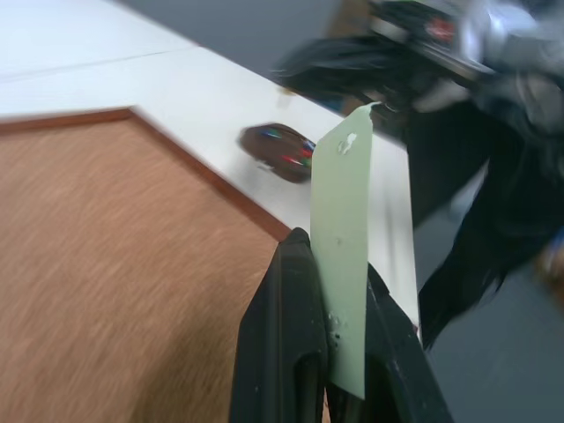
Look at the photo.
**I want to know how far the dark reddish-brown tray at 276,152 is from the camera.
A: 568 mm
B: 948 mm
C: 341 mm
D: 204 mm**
C: 341 mm

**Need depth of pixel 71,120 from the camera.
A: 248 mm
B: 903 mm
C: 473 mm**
A: 248 mm

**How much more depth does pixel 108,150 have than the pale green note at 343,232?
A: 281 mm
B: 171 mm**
B: 171 mm

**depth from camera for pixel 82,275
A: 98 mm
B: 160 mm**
B: 160 mm

